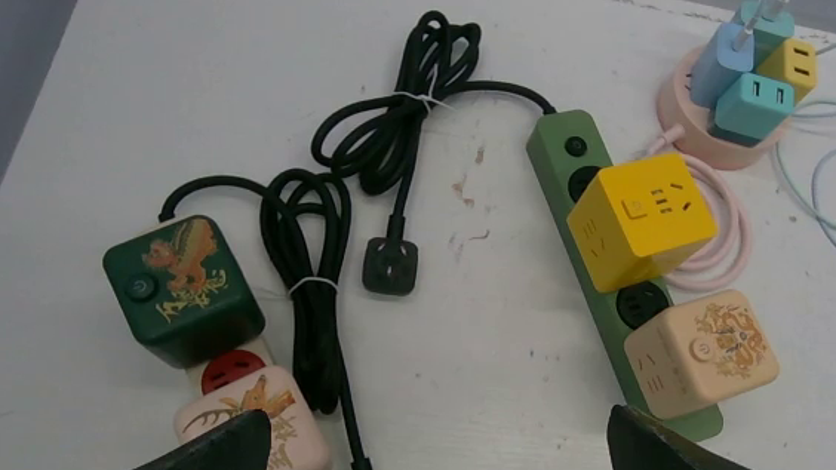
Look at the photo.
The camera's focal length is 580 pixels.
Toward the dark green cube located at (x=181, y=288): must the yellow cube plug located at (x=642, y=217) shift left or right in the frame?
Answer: left
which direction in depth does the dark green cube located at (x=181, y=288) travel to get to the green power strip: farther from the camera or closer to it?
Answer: farther
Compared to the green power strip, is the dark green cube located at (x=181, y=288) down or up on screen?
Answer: down
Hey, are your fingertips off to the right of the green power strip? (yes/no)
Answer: No
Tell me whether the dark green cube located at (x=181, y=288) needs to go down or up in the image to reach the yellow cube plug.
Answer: up
